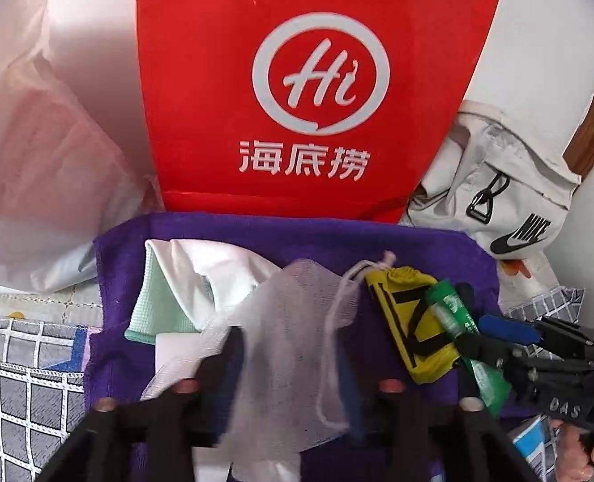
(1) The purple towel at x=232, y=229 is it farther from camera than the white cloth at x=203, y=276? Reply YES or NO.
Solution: YES
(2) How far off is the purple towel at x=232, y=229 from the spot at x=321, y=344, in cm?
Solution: 11.5 cm
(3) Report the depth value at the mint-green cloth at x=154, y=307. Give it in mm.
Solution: 139 mm
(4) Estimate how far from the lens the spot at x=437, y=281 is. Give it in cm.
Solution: 25.4 cm
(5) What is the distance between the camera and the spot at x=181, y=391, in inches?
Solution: 2.7 in
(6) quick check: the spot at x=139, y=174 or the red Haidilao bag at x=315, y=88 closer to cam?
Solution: the red Haidilao bag at x=315, y=88
